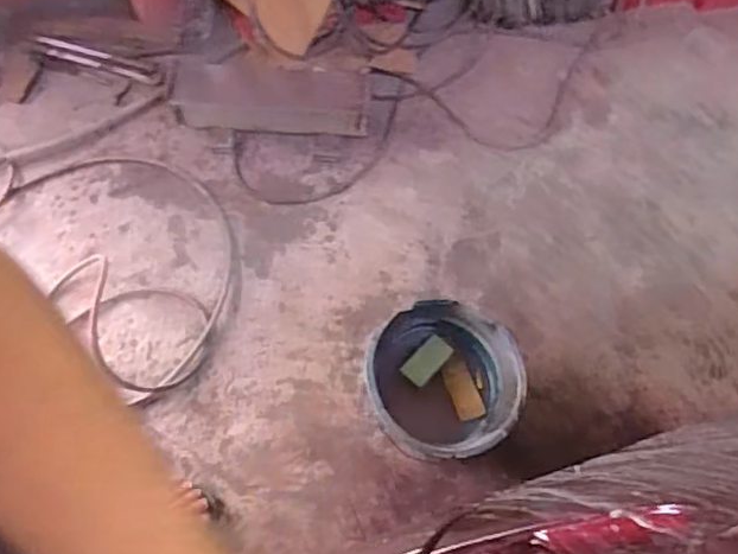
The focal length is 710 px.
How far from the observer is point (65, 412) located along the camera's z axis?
0.950 feet

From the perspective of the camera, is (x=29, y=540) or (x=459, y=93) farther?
(x=459, y=93)

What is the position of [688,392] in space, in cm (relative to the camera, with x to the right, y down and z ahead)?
(61.2, 22.0, 138.0)

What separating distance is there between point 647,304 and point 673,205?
226 mm

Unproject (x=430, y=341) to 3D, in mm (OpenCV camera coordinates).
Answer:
(110, 115, 1280)

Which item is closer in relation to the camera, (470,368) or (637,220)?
(470,368)

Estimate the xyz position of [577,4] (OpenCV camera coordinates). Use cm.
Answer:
(44.9, -58.9, 152.6)

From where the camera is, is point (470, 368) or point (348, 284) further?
point (348, 284)

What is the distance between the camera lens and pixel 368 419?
138.1 centimetres

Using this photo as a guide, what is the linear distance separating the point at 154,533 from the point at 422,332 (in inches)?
40.08

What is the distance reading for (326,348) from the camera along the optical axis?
1422 mm

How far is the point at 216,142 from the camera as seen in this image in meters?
1.51

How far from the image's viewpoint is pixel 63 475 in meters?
0.28

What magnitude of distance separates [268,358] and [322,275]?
0.657ft

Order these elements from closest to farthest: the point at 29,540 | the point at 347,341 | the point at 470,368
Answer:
the point at 29,540 → the point at 470,368 → the point at 347,341

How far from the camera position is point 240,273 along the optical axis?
1.46m

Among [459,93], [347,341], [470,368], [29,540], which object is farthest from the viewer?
[459,93]

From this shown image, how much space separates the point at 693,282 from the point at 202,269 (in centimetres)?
100.3

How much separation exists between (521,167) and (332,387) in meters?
0.61

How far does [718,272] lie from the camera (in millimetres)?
1458

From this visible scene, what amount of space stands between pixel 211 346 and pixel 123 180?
0.41 m

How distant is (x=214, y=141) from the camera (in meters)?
1.51

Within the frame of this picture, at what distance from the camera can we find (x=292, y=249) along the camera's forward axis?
1474mm
